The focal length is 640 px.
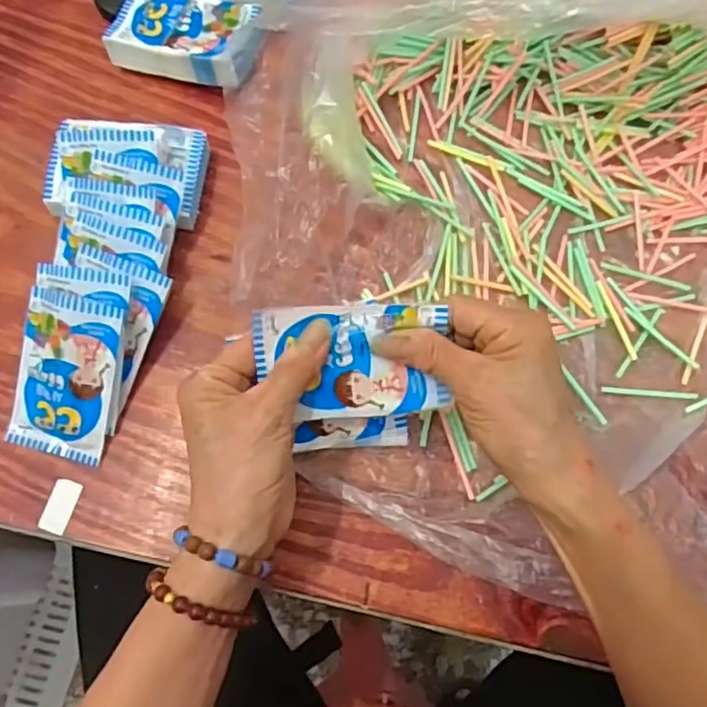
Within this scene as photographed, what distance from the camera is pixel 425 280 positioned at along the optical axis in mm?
455

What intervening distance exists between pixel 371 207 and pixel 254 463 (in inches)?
8.81

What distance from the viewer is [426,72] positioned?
1.666 ft

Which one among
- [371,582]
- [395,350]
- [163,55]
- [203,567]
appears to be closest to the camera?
[203,567]

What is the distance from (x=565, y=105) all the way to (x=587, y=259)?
0.133m

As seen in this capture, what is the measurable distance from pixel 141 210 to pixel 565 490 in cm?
31.7

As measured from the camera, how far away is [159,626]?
0.301 m

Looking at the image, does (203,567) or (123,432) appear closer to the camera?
(203,567)

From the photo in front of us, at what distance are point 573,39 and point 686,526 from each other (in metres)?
0.371

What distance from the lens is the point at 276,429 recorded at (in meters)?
0.320

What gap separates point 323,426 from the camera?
1.365 ft

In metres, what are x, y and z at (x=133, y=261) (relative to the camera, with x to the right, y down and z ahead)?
(-0.144, -0.060, 0.422)

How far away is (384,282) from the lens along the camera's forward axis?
45.6 cm

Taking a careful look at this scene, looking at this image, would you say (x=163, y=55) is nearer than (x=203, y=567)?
No

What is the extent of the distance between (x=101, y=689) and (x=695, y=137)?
20.74 inches

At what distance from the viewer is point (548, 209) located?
47.5cm

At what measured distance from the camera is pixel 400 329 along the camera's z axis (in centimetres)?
33.8

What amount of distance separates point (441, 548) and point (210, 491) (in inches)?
6.06

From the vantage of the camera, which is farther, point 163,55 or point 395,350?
point 163,55

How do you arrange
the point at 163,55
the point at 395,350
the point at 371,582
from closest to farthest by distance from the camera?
1. the point at 395,350
2. the point at 371,582
3. the point at 163,55

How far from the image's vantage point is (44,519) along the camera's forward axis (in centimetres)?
40.4

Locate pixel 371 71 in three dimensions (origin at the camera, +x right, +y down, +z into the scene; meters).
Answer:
(0.014, -0.218, 0.496)

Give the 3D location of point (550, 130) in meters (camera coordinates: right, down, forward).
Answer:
(0.152, -0.172, 0.495)
